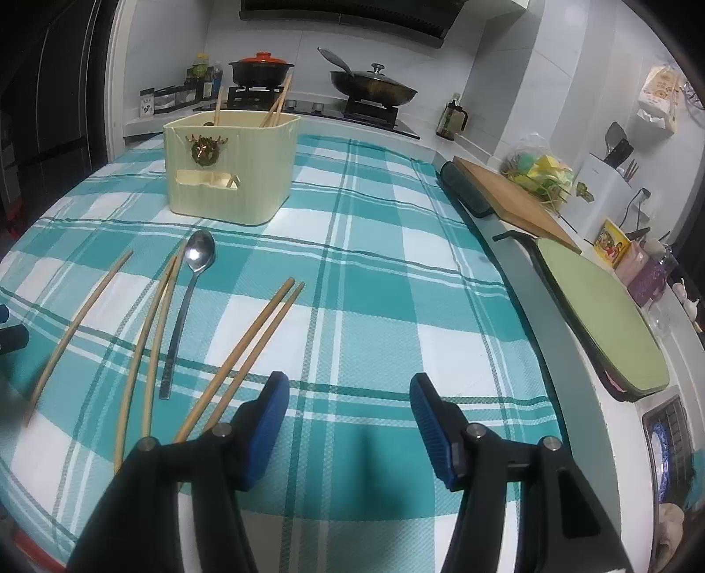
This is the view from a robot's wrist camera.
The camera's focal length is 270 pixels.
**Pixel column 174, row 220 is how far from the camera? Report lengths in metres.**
Approximately 0.287 m.

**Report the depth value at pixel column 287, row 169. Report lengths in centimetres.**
Approximately 32.5 cm.

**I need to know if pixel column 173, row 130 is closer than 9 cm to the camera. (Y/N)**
N.

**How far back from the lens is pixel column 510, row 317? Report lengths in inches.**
Approximately 11.6 in.

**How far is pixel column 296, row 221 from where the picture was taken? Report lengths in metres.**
Approximately 0.333 m.

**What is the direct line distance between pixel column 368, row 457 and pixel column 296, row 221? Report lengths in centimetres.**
Approximately 28.3 cm.

